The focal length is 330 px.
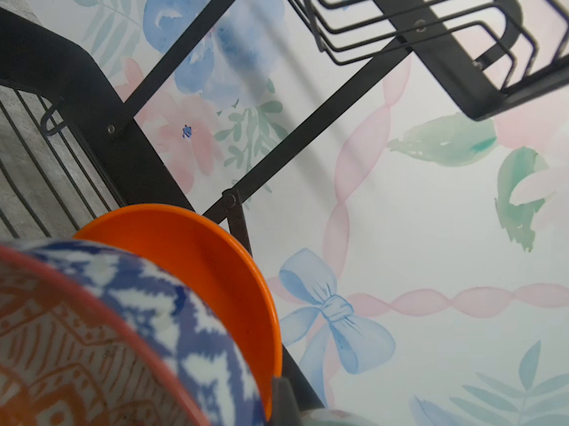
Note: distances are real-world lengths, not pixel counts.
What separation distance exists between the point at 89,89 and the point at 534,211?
39.0cm

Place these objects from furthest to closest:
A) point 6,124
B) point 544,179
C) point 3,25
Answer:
point 544,179 → point 6,124 → point 3,25

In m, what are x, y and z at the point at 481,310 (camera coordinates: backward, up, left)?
(-0.342, -0.090, -0.190)

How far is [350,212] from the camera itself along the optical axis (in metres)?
0.344

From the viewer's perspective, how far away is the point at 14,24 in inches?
7.26

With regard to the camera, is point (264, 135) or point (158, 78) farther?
point (264, 135)

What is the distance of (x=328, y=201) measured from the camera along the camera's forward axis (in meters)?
0.345

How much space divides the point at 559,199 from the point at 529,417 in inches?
8.00

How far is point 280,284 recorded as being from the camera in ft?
1.200

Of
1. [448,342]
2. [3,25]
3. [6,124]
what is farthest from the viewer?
[448,342]

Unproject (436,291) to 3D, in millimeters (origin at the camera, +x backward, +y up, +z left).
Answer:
(-345, -74, -149)

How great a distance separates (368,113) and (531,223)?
0.175 metres

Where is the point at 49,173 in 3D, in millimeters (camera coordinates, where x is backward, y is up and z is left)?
(-227, 27, 172)

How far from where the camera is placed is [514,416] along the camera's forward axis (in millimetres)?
354

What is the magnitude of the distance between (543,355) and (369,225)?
0.652ft

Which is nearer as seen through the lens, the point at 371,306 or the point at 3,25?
the point at 3,25

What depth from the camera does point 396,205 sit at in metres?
0.337

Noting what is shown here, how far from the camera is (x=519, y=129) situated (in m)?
0.313

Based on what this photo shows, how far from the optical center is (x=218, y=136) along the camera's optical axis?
1.141 ft

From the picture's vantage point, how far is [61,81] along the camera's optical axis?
23.5 centimetres

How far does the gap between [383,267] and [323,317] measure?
81 mm

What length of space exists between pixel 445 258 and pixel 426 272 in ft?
0.074

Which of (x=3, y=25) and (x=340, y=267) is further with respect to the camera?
(x=340, y=267)
